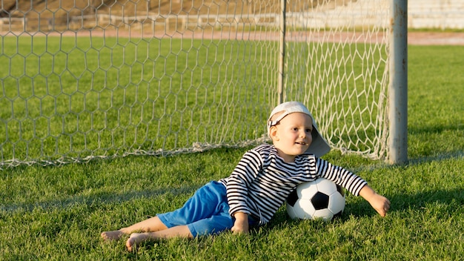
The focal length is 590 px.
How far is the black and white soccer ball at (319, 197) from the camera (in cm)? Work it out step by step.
Edges: (286, 200), (345, 200)
Actual size ≈ 31.0 cm
Size in the image = 345 - 286 = 59 px
Distance = focal length · actual size / size in the image = 590 · 31.0 / 59 = 310.0 cm
